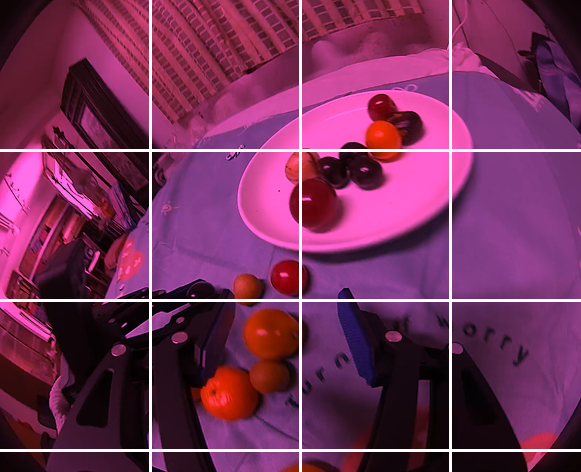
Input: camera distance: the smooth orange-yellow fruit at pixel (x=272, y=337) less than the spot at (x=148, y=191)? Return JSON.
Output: {"estimate": true}
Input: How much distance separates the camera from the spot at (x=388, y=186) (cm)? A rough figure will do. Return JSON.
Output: {"estimate_cm": 18}
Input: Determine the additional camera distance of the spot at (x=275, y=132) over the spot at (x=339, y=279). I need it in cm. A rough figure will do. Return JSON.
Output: {"estimate_cm": 22}
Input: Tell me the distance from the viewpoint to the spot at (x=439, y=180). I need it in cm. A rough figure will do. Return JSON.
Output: {"estimate_cm": 15}
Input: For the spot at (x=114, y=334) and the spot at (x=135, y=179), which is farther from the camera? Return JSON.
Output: {"estimate": "spot at (x=135, y=179)"}
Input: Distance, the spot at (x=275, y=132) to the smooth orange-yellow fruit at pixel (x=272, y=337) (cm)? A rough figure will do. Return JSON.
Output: {"estimate_cm": 36}
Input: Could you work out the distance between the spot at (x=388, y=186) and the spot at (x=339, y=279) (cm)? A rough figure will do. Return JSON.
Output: {"estimate_cm": 9}
